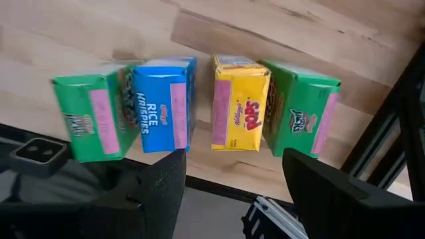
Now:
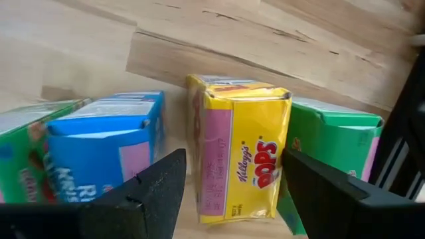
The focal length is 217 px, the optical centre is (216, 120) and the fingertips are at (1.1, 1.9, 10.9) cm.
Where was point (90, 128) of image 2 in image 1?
[155, 72]
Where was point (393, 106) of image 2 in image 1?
[394, 83]
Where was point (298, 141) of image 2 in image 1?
[282, 93]
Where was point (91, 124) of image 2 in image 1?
[155, 69]
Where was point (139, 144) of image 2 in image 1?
[180, 83]
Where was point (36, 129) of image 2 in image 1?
[120, 74]
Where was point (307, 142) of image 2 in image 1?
[286, 94]
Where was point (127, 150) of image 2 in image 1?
[174, 86]
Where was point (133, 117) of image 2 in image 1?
[178, 67]
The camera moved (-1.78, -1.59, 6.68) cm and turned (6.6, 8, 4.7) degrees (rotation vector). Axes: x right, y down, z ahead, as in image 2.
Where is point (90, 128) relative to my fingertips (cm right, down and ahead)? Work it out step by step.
Match in image 1: (155, 72)
Lens distortion: small
With the camera's turn undone = (155, 72) rotated by (-6.6, -8, -4.7) degrees = (119, 102)
Shift in x = 119 - 90 = 29 px
Pixels from centre = 119 - 216 = -97 px
Depth = (focal length × move right - pixels from centre × move ahead) / shift = (217 × (-1.78) - (-97) × 6.68) / 29 = (-386.26 - (-647.96)) / 29 = 261.7 / 29 = 9.0 cm
Right of the camera = (x - centre x) × depth / focal length = (90 - 216) × 9.0 / 217 = -5.2 cm
Down from the camera = (y - centre y) × depth / focal length = (128 - 120) × 9.0 / 217 = 0.3 cm
From the fingertips = (right, down, depth) - fingertips = (-5.2, 0.3, 9.0) - (1.1, 1.9, 10.9) = (-6.3, -1.6, -1.9) cm
Would the fingertips close on that exact spot? no
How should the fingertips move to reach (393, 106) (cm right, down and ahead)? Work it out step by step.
Match in image 1: (394, 83)
Lens distortion: small
With the camera's turn undone = (394, 83) rotated by (-6.6, -8, -4.7) degrees = (344, 99)
Shift in x = 344 - 393 = -49 px
Pixels from centre = 344 - 216 = 128 px
Depth = (focal length × move right - pixels from centre × move ahead) / shift = (217 × (-1.78) - 128 × 6.68) / (-49) = (-386.26 - 855.04) / (-49) = -1241.3 / (-49) = 25.3 cm
Right of the camera ≈ 20.9 cm
Down from the camera ≈ -1.6 cm
From the fingertips = (right, down, depth) - fingertips = (20.9, -1.6, 25.3) - (1.1, 1.9, 10.9) = (19.8, -3.5, 14.4) cm
Would the fingertips close on that exact spot? no
